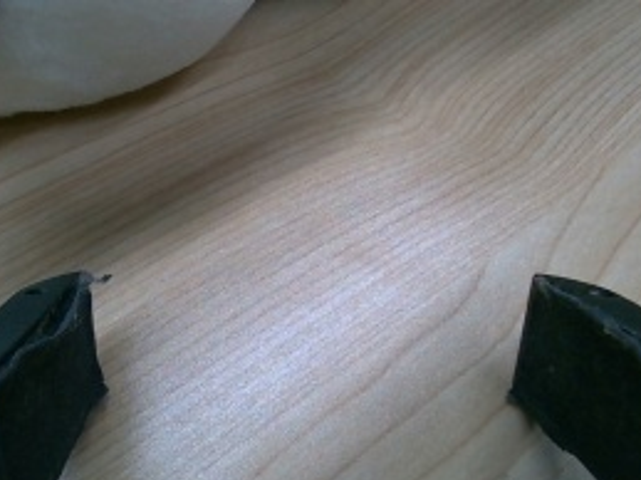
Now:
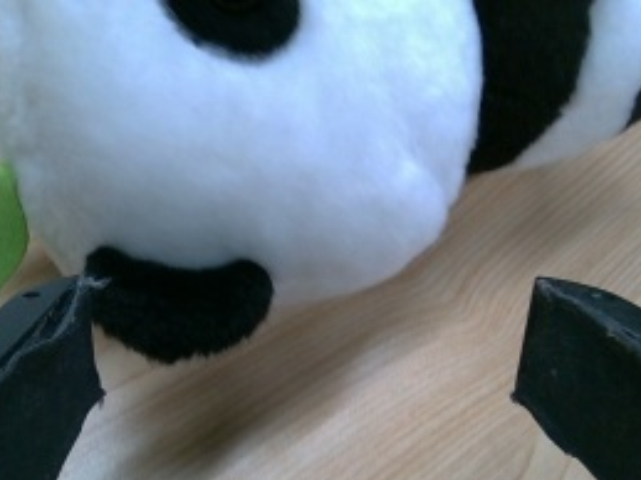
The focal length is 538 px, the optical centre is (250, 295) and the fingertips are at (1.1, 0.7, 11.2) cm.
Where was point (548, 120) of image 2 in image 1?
out of view
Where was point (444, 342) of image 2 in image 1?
[364, 148]
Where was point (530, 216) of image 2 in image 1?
[502, 1]
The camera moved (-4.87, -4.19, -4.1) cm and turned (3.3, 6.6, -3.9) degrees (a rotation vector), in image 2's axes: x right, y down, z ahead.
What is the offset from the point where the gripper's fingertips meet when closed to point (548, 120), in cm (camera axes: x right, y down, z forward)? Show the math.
In image 1: out of view, so can't triangulate
Estimated depth ≈ 13.1 cm
Right of the camera = (x − centre x) × depth / focal length = (548 − 250) × 13.1 / 538 = 7.3 cm
Down from the camera = (y − centre y) × depth / focal length = (120 − 295) × 13.1 / 538 = -4.3 cm
Offset = (right, down, depth) − fingertips = (7.3, -4.3, 13.1) − (1.1, 0.7, 11.2) = (6.2, -5.0, 1.9) cm
Would closing now pinch that exact spot? no
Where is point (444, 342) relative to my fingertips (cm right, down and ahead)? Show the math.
In image 1: (364, 148)
Lens distortion: small
With the camera's turn undone = (364, 148) rotated by (-3.3, -6.6, 3.9) degrees = (308, 189)
Parallax in y = 189 − 342 = -153 px
Pixels from centre = 189 − 295 = -106 px
Depth = (focal length × move down − pixels from centre × move ahead) / parallax = (538 × (-4.19) − (-106) × (-4.1)) / (-153) = (-2254.22 − 434.6) / (-153) = -2688.82 / (-153) = 17.6 cm
Right of the camera = (x − centre x) × depth / focal length = (444 − 250) × 17.6 / 538 = 6.3 cm
Down from the camera = (y − centre y) × depth / focal length = (342 − 295) × 17.6 / 538 = 1.5 cm
Offset = (right, down, depth) − fingertips = (6.3, 1.5, 17.6) − (1.1, 0.7, 11.2) = (5.2, 0.8, 6.4) cm
Would closing now pinch that exact spot? no
